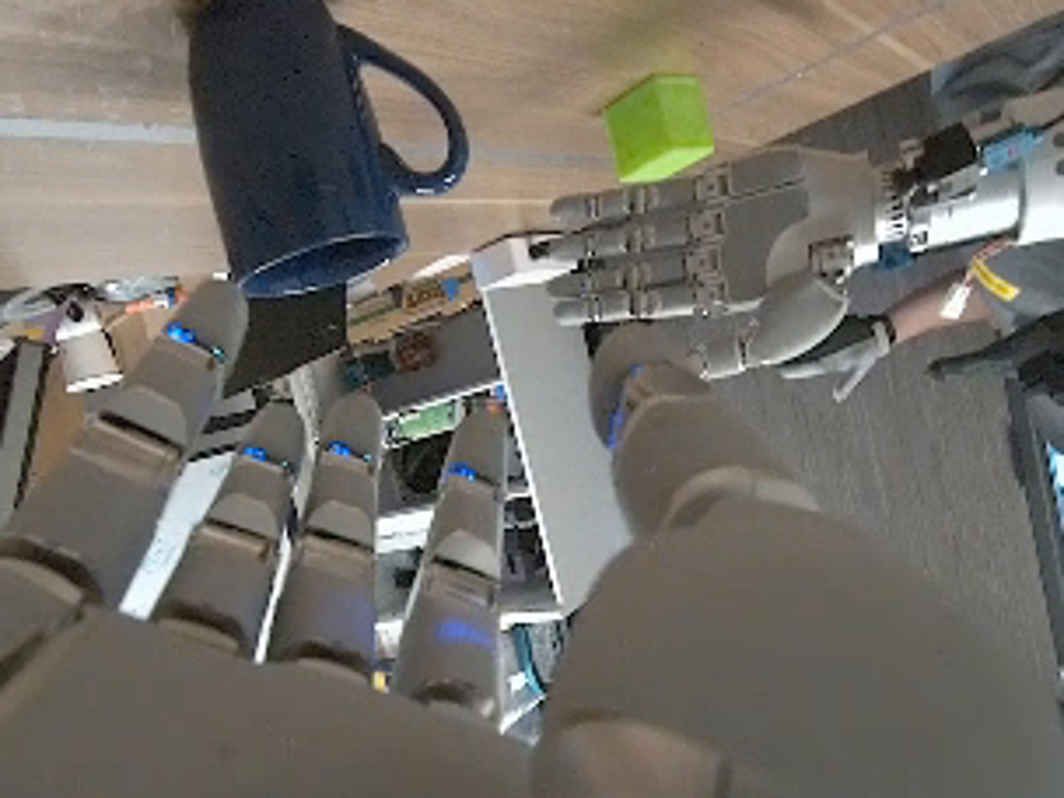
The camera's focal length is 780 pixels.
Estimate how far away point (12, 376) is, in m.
0.692
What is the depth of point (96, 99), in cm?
37.1
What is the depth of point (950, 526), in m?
1.922
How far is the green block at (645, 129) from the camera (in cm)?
56.4
